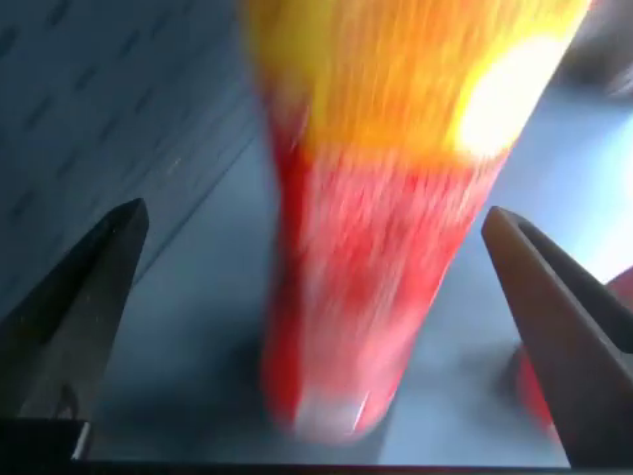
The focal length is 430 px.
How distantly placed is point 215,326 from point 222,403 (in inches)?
1.65

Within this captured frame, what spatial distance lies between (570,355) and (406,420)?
126 millimetres

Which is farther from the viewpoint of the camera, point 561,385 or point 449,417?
point 449,417

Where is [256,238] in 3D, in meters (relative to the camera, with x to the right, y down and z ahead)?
(-0.038, 0.000, 0.265)

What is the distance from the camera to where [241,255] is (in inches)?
10.11

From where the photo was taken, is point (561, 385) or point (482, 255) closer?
point (561, 385)

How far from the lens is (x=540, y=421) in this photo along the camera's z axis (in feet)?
0.68

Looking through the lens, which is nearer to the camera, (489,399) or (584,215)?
(489,399)

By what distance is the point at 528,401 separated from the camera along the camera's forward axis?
21.4 centimetres

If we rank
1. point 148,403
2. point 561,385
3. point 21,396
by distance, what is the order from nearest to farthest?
point 21,396 < point 561,385 < point 148,403

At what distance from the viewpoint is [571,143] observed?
0.35 meters

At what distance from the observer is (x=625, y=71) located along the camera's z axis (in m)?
0.38

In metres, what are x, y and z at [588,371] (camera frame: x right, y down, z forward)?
(0.053, 0.026, 0.089)

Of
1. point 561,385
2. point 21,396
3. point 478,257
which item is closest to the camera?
point 21,396

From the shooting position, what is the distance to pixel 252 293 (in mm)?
244

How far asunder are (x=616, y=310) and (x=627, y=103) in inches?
15.24

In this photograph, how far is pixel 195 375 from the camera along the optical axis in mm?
210

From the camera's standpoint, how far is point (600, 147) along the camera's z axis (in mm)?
345

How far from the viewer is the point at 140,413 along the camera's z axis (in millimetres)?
196

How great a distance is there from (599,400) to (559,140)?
314 mm

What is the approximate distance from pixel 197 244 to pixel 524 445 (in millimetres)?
198

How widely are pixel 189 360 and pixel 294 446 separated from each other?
0.221ft

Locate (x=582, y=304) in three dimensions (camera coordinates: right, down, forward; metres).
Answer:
(0.055, 0.014, 0.094)
